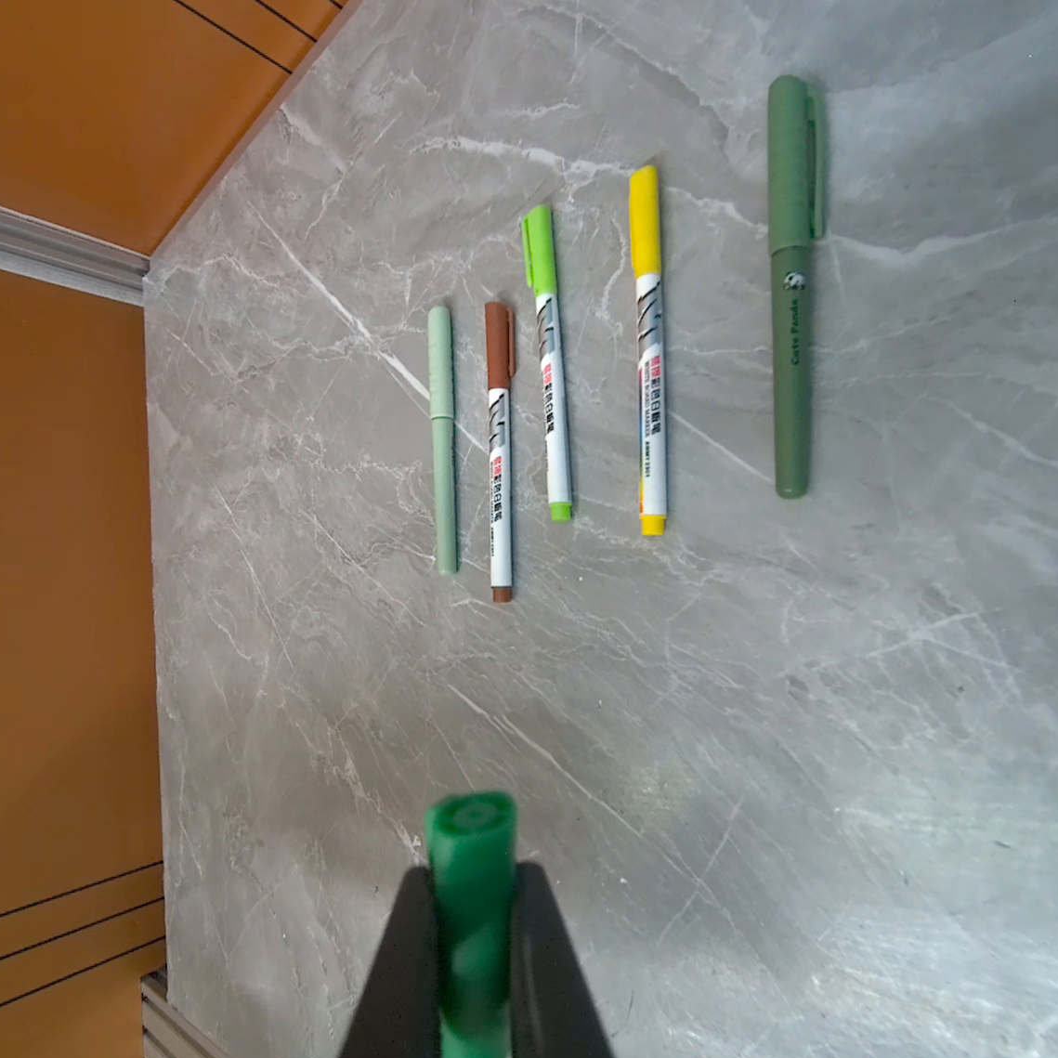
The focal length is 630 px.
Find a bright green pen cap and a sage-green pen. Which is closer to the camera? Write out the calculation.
Bright green pen cap: at (538, 226), depth ≈ 30.0 cm
Sage-green pen: at (438, 315), depth ≈ 34.9 cm
Depths: 30.0 < 34.9
Answer: bright green pen cap
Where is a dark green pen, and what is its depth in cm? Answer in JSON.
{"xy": [798, 125], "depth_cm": 21.9}
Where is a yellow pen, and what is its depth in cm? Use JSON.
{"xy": [643, 188], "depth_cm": 26.1}
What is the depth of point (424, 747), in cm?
36.1
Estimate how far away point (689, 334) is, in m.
0.256
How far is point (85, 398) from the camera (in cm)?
67.5
